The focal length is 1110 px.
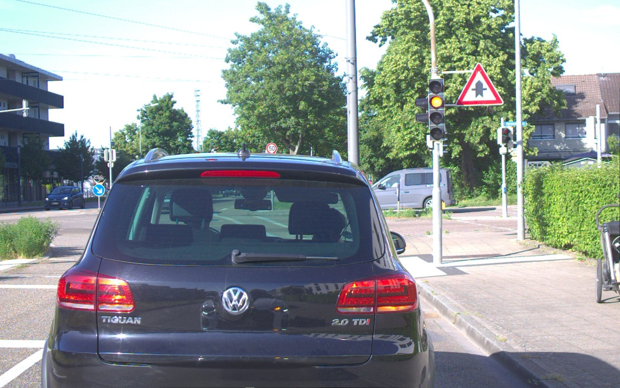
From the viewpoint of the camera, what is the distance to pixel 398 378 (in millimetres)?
4674

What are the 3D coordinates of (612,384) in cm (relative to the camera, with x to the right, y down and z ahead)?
(215, 136, 779)

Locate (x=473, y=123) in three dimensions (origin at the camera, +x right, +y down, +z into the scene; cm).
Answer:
(749, -297, 5003)

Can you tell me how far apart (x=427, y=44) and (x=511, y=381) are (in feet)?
143

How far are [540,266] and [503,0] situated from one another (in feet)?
109

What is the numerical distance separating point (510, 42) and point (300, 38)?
20.0m

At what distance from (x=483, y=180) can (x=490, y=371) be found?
43489mm

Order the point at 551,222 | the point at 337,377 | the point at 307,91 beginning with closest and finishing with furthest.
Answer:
1. the point at 337,377
2. the point at 551,222
3. the point at 307,91

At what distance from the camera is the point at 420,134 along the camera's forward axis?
49031mm

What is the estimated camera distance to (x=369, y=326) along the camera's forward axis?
4.74 metres

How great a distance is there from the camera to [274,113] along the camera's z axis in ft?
222

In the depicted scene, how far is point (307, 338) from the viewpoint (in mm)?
4660

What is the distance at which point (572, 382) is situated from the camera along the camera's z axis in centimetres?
783

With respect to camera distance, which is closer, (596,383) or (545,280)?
(596,383)

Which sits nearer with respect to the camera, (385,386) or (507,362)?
(385,386)

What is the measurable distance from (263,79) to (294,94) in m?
5.04

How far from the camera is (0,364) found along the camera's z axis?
30.1 ft

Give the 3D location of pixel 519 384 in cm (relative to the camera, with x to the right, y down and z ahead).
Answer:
(164, 150, 859)

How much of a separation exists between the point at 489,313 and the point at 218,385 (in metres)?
7.77

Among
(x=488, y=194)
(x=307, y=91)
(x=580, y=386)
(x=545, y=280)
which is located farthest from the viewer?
(x=307, y=91)

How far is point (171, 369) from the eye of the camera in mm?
4587

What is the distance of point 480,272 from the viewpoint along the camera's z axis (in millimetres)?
17862

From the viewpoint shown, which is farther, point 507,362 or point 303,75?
point 303,75
